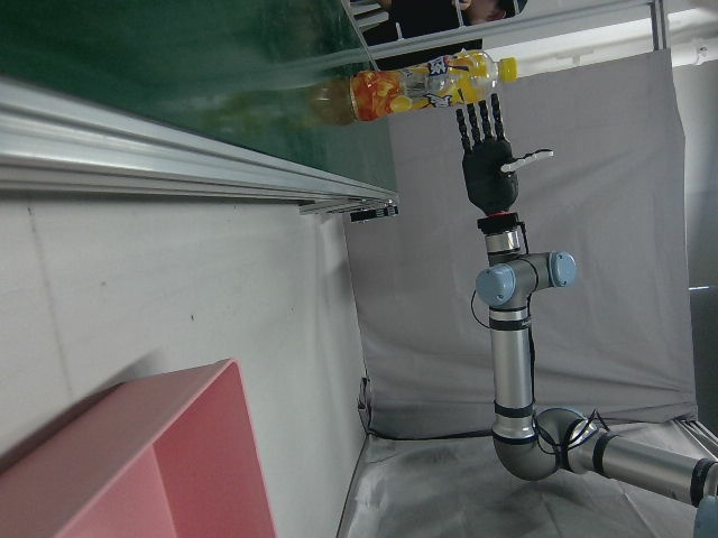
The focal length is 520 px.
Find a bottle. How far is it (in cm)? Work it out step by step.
Position in the image: (457, 86)
Edge pixels: (430, 61), (438, 106)
Size in pixels = √((438 − 430)² + (106 − 61)²) = 46 px
Actual size ≈ 7.1 cm
Distance = focal length × actual size / size in pixels = 520 × 7.1 / 46 = 80.3 cm
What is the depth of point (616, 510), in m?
1.099
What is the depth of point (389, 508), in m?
1.175
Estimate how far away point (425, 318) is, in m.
1.536
